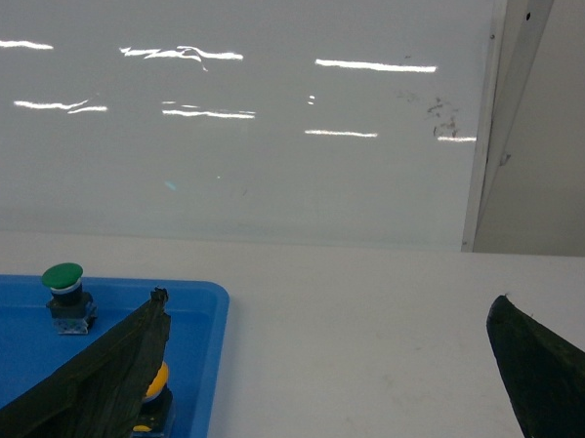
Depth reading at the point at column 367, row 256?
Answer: Approx. 0.596 meters
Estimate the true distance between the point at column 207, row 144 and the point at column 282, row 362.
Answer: Approx. 0.350 meters
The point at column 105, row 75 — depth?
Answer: Approx. 0.580 meters
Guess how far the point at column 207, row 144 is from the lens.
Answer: Approx. 0.603 meters
